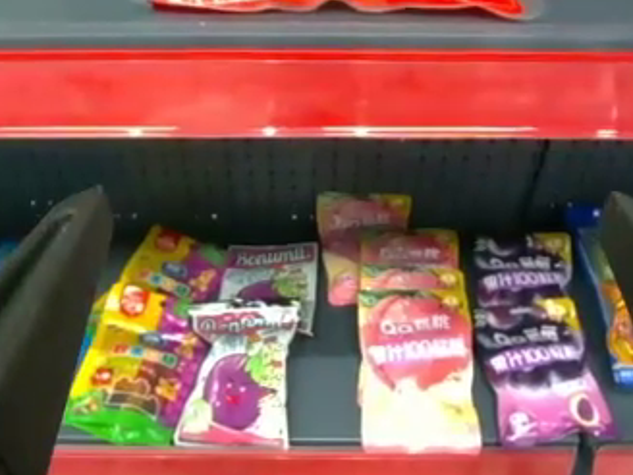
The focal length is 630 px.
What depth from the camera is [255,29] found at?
289 millimetres

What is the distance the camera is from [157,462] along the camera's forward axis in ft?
1.901

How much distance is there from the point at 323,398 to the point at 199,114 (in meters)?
0.393

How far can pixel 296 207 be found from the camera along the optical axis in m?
0.755

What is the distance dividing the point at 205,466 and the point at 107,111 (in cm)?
39.7

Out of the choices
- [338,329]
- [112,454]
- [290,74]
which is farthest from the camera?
[338,329]

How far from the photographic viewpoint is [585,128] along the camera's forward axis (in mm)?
297

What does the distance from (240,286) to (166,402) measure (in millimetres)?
153

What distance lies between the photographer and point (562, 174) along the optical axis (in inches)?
28.67

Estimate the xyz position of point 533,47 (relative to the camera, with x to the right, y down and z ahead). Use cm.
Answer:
(9.8, -8.5, 28.5)

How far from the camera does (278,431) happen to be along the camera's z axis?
1.891ft

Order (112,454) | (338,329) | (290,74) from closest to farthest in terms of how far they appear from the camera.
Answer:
(290,74) → (112,454) → (338,329)

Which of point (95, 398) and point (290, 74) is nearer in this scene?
point (290, 74)

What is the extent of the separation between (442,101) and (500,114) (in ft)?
0.093

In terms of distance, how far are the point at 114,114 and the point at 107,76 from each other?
0.057 ft

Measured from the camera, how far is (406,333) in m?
0.627

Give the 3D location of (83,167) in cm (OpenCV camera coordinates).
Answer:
(-26.5, -8.0, 71.8)

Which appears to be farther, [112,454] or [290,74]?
[112,454]

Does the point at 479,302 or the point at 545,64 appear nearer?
the point at 545,64

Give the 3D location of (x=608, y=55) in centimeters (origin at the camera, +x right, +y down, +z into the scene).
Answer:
(13.2, -8.2, 28.6)

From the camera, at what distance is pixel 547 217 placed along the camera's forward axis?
2.495 feet

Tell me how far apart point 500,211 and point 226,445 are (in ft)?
1.366

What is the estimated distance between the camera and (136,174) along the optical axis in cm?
72.4
